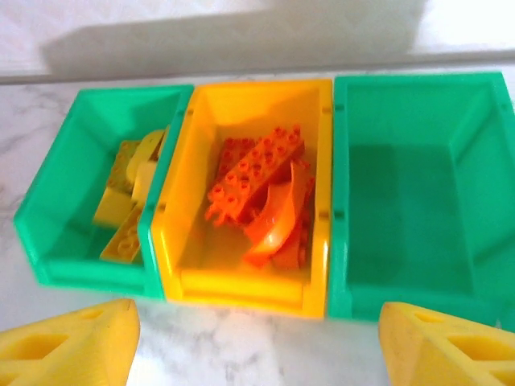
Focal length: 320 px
Tell me if the tool tip is pointed at the orange lego seen at (x=265, y=165) with no more than 0.03 metres of miss. Return a boolean.
true
am I lined up on the yellow-orange bin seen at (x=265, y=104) to within 0.04 metres
Return a boolean.
true
Project the fingertip-to-yellow-orange bin vector onto the approach axis: how long is it? No need to be exact.
The yellow-orange bin is 0.22 metres ahead.
What's the approach-axis offset to the orange lego seen at (x=265, y=165) from the fingertips? No need to be exact.
0.19 metres in the pointing direction.
